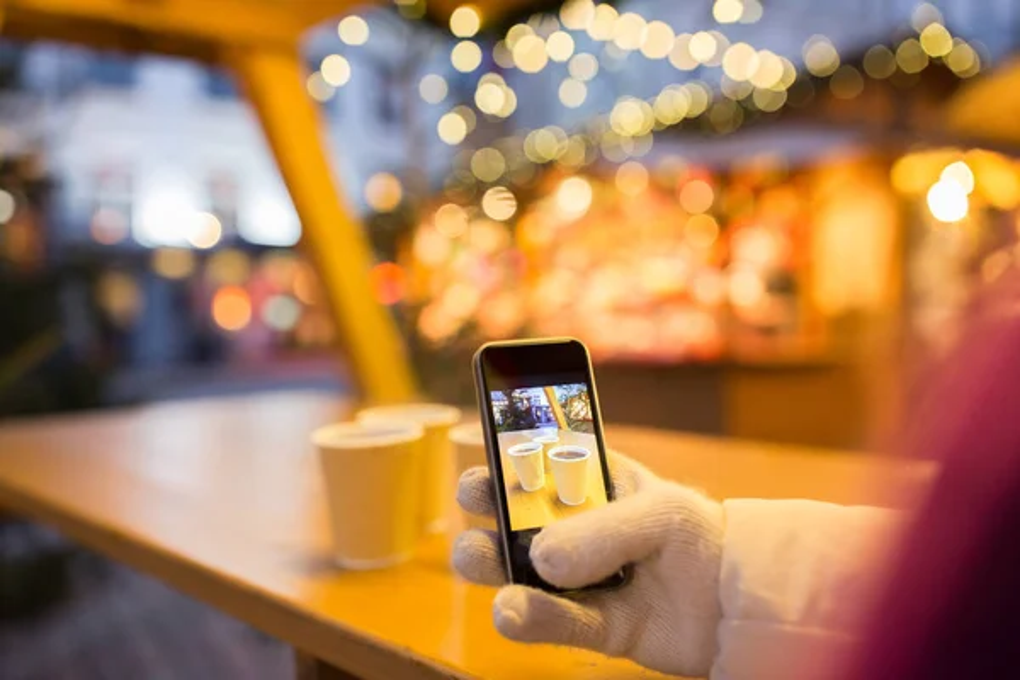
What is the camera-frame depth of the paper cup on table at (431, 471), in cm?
82.0
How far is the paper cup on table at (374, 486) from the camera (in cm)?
72.1
